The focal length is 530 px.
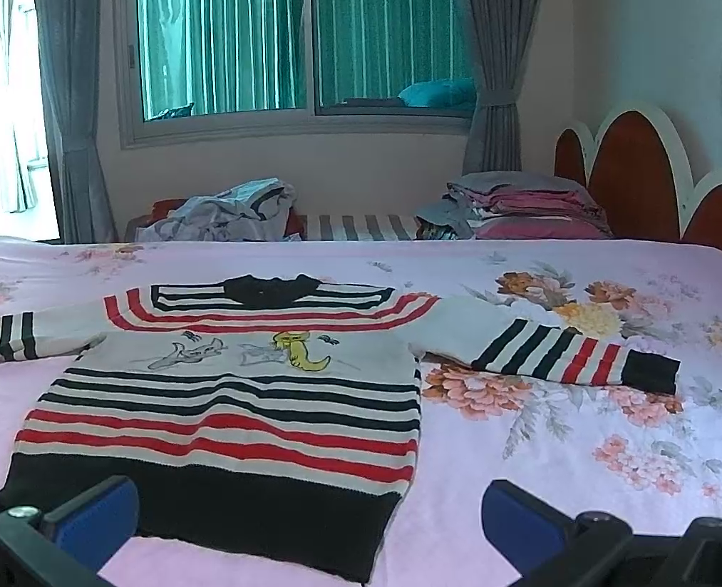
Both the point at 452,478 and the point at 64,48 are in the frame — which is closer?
the point at 452,478

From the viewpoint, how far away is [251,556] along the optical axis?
365 mm

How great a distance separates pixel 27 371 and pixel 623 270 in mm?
1019

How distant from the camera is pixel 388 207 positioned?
7.905ft

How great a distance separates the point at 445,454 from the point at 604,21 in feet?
6.930

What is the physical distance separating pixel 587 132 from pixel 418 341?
70.20 inches

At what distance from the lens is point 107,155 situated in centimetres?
223.4

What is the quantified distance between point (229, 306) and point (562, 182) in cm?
136.6

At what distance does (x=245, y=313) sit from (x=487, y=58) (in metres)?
1.896

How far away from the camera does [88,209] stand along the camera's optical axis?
7.200ft

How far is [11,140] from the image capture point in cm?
340.6

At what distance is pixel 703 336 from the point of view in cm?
70.8

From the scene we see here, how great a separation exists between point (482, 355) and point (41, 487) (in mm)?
528

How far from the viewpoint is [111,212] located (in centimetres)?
231.6

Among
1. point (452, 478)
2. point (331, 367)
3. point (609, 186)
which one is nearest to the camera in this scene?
point (452, 478)

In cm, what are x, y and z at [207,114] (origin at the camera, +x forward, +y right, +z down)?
(229.7, -69.0, -84.6)

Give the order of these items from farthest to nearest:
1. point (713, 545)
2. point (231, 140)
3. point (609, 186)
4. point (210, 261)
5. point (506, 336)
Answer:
point (231, 140), point (609, 186), point (210, 261), point (506, 336), point (713, 545)

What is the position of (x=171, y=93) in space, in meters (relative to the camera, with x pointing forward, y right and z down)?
(2.355, -0.899, -1.005)

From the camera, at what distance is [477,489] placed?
0.440 metres

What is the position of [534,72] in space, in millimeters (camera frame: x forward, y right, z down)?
(2237, 818, -1043)

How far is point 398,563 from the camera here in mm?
363

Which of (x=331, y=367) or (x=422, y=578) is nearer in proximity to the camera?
(x=422, y=578)

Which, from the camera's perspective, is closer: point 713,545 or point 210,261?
point 713,545
